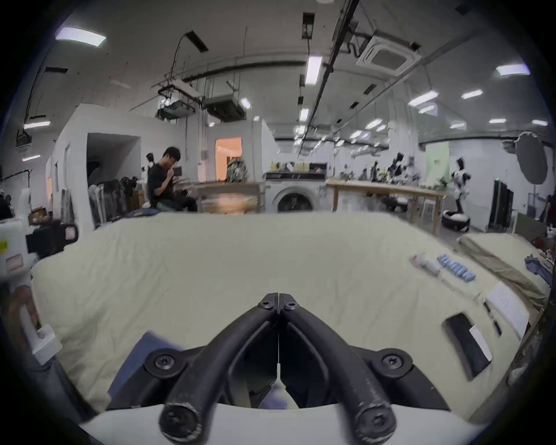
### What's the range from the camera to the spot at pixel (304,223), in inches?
32.4 in

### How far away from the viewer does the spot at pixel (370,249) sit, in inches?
20.7 in

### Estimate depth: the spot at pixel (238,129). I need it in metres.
5.843 m

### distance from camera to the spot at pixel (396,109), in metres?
4.344 m

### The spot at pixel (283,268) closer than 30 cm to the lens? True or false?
False

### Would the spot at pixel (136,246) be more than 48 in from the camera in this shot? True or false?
False

